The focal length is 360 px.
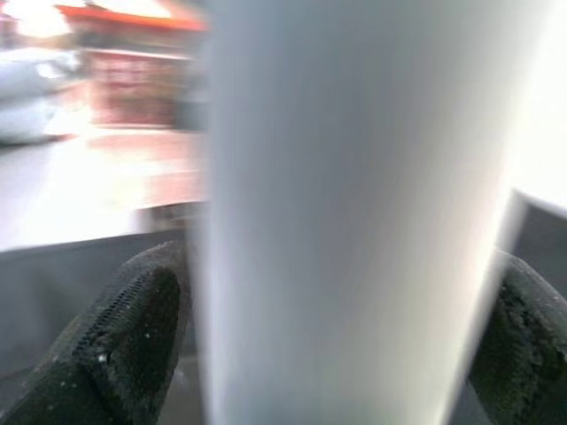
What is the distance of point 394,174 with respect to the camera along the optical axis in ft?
0.139

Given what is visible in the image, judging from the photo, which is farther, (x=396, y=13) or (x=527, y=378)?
(x=527, y=378)

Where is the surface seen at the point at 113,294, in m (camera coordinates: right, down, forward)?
(-0.033, 0.017, 0.071)

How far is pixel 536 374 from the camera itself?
63 mm

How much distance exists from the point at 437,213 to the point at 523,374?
4.4 centimetres

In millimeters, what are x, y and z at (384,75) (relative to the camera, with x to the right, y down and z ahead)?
(11, -14, 38)

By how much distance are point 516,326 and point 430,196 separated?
0.040m

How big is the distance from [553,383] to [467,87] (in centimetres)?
5.5

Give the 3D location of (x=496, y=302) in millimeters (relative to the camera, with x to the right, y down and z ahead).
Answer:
(41, 18, 68)

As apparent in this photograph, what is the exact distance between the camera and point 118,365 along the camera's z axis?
2.44 inches

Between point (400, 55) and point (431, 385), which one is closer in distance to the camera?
point (400, 55)

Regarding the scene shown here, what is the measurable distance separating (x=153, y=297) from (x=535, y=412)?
7.4 centimetres

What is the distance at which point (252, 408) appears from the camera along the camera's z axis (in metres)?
0.066

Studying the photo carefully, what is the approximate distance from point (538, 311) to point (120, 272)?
0.083m

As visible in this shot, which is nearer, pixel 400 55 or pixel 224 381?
pixel 400 55

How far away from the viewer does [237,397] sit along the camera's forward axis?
6.7cm

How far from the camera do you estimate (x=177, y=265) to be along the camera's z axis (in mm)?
83

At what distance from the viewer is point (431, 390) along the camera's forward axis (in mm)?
61

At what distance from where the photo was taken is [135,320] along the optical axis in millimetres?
66

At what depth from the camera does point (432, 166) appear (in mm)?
42

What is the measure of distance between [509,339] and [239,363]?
0.165 feet
